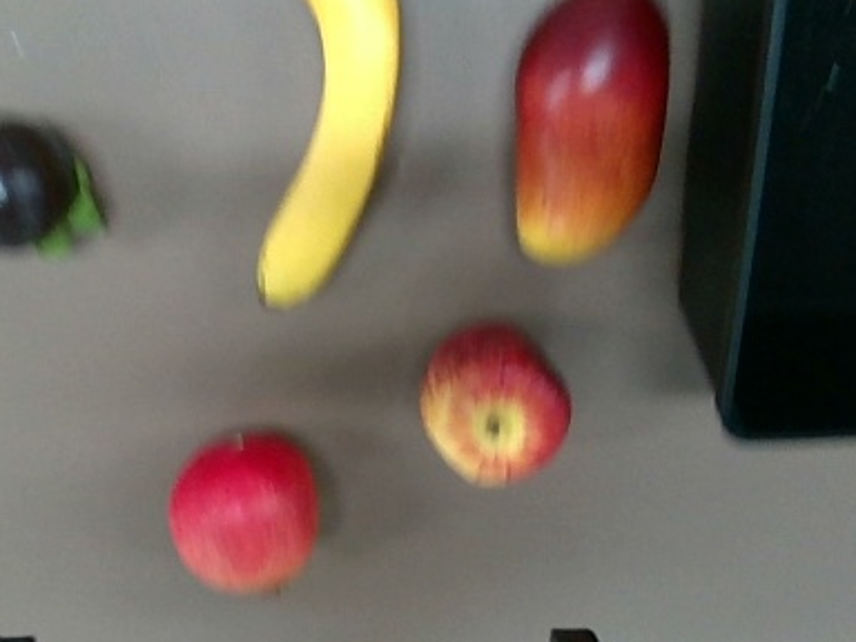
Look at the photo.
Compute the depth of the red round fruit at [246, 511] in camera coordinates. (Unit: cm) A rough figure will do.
42

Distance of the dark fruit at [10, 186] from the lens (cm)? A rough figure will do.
38

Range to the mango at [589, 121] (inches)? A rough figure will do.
14

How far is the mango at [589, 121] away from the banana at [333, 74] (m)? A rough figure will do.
0.11

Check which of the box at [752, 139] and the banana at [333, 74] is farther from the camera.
banana

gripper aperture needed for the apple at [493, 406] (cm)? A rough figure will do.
6

